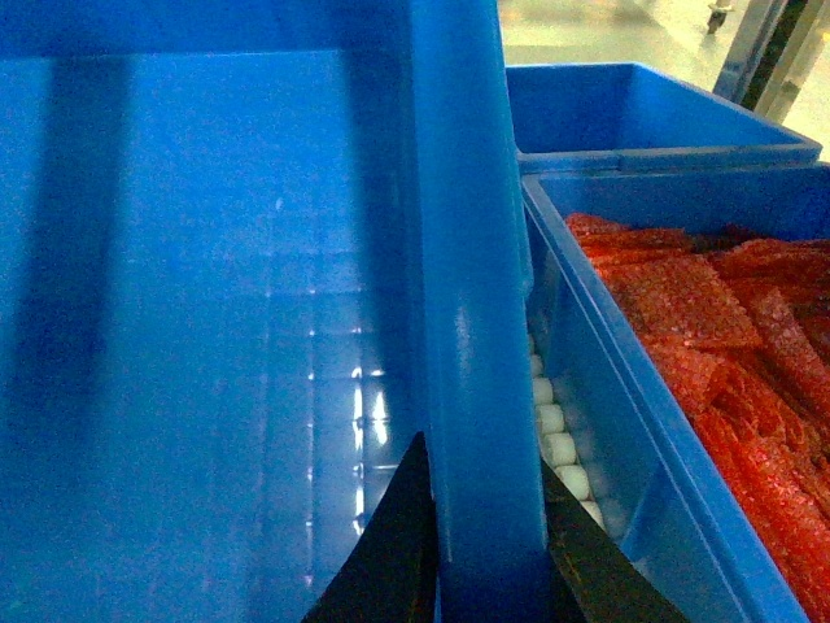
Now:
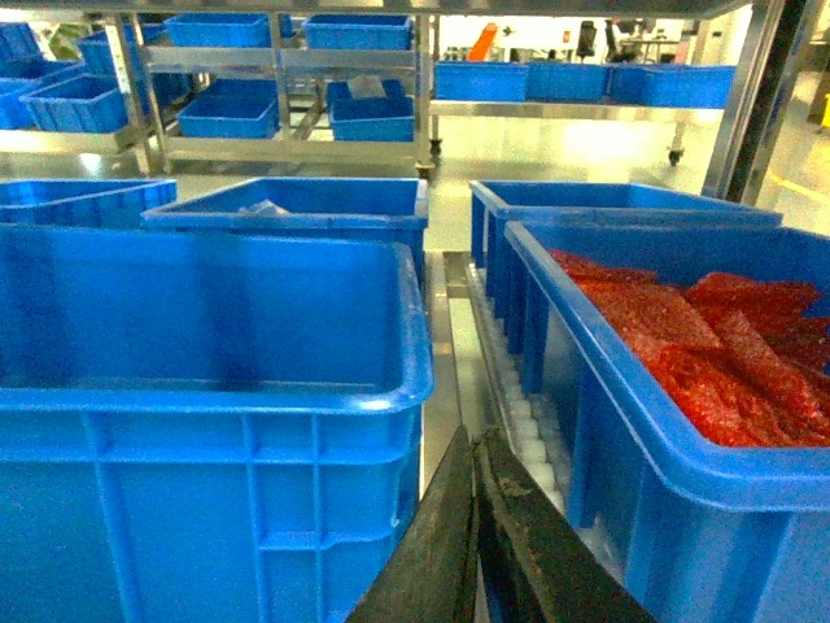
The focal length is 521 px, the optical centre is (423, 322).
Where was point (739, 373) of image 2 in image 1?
[776, 372]
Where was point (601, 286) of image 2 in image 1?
[626, 256]
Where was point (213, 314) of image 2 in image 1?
hidden
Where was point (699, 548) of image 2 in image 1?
out of view
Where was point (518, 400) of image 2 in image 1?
[539, 378]
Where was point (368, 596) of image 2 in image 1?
on the gripper
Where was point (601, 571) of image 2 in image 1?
on the gripper
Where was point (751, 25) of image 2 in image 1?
out of view
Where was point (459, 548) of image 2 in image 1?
on the gripper
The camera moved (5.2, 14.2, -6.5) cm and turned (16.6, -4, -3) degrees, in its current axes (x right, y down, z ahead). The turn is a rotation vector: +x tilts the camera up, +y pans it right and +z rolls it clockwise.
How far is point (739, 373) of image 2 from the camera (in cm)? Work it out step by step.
In image 1: (776, 372)
Lens distortion: small
With the camera's turn undone = (776, 372) rotated by (-16.6, 4, 3) degrees = (857, 564)
Shift in y = 564 - 373 = 191 px
Pixels from centre = 564 - 322 = 242 px
Depth = (focal length * move down - pixels from centre * move ahead) / shift = (521 * 14.2 - 242 * (-6.5)) / 191 = (7398.2 - (-1573)) / 191 = 8971.2 / 191 = 47.0 cm
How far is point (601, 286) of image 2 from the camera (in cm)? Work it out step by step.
In image 1: (626, 256)
Lens distortion: small
With the camera's turn undone = (626, 256) rotated by (-16.6, 4, 3) degrees = (671, 421)
Shift in y = 421 - 286 = 135 px
Pixels from centre = 421 - 322 = 99 px
Depth = (focal length * move down - pixels from centre * move ahead) / shift = (521 * 14.2 - 99 * (-6.5)) / 135 = (7398.2 - (-643.5)) / 135 = 8041.7 / 135 = 59.6 cm
